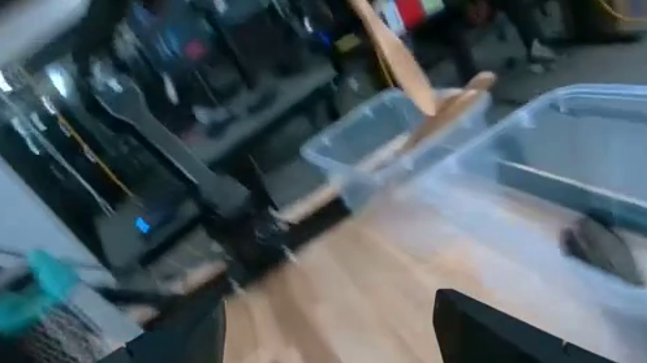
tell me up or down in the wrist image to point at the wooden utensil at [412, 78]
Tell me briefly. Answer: Looks like up.
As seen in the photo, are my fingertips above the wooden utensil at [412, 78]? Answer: No.
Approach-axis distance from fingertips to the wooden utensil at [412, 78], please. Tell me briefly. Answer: About 382 millimeters, forward only.
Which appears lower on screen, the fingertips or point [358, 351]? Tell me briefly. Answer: In the 2D image, point [358, 351] appears lower than the fingertips.
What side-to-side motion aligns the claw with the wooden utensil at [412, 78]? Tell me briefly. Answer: Roughly 110 millimeters right.
